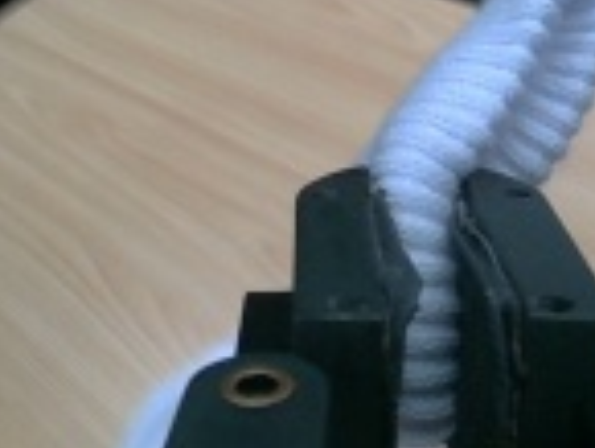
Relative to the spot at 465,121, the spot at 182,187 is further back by 37.7 cm.
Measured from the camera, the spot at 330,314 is 7.7 cm away.
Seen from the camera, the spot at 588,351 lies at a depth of 7.7 cm.
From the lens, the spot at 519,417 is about 7.9 cm away.
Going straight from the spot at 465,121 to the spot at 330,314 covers 5.0 cm.
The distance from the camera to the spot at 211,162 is 50.3 cm.
